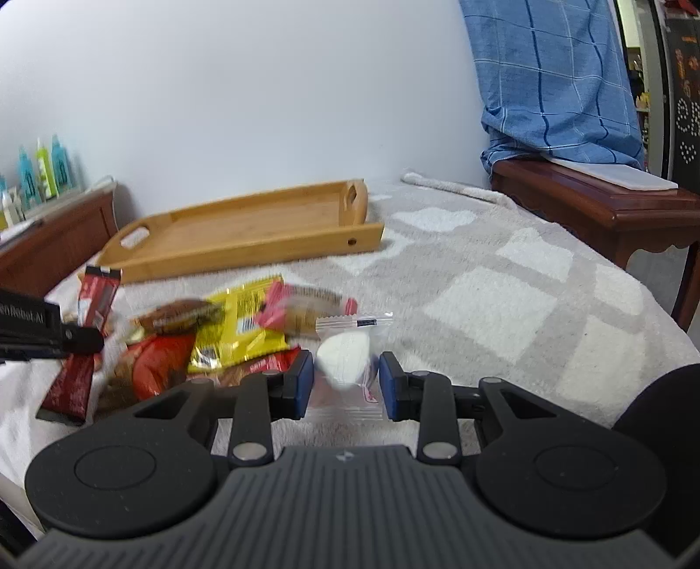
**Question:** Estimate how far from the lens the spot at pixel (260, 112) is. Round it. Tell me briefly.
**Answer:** Approximately 66 cm.

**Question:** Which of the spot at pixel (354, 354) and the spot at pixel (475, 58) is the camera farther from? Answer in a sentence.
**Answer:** The spot at pixel (475, 58) is deeper.

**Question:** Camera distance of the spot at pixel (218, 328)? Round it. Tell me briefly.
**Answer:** Around 22 cm.

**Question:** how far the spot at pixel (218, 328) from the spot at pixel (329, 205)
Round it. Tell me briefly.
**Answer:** Somewhere around 28 cm.

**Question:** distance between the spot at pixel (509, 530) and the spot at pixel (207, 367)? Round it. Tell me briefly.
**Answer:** 19 cm

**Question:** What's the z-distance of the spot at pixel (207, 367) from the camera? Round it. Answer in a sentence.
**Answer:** It's roughly 19 cm from the lens.

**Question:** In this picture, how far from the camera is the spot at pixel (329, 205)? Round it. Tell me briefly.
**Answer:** Looks like 45 cm.

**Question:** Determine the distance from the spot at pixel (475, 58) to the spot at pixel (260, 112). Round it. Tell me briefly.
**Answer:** About 50 cm, straight-line.

